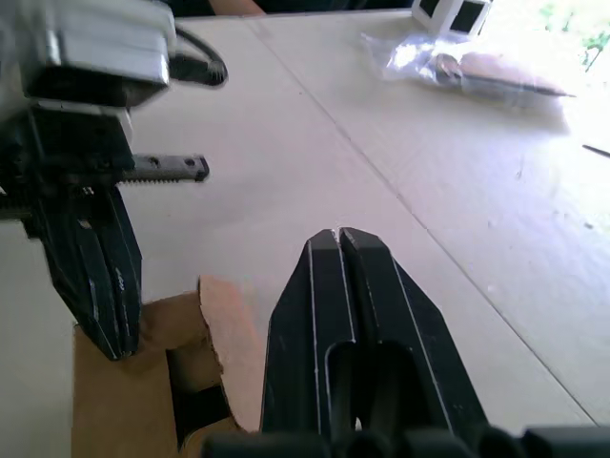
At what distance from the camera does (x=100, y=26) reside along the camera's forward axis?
119 mm

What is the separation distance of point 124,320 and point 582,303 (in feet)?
1.028

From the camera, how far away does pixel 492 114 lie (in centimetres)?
47.2

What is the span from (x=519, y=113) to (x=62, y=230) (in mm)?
530

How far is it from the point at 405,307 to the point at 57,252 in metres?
0.131

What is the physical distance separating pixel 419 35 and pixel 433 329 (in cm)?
56.2

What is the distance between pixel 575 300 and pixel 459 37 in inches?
14.77

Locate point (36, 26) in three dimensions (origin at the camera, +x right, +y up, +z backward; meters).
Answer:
(-0.079, 0.060, -0.112)

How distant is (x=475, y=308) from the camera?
26.5 centimetres

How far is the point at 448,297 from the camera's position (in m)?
0.269

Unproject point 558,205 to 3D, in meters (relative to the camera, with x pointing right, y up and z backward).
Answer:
(0.251, 0.021, -0.358)

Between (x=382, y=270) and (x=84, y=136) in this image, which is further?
(x=84, y=136)

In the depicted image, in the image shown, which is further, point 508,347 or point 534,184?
point 534,184

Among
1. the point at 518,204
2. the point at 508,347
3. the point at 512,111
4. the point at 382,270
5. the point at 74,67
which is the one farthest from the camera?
the point at 512,111

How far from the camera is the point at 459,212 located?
335mm

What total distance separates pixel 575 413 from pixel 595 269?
138 millimetres

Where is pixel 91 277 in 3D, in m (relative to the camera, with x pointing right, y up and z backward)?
(-0.078, -0.019, -0.139)

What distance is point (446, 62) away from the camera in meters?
0.449

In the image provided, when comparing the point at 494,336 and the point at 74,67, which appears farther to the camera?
the point at 494,336

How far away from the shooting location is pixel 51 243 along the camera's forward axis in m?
0.139

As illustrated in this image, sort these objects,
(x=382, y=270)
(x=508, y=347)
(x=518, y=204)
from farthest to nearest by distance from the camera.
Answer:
(x=518, y=204)
(x=508, y=347)
(x=382, y=270)

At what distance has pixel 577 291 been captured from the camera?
11.25 inches

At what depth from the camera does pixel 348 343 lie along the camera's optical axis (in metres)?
0.060
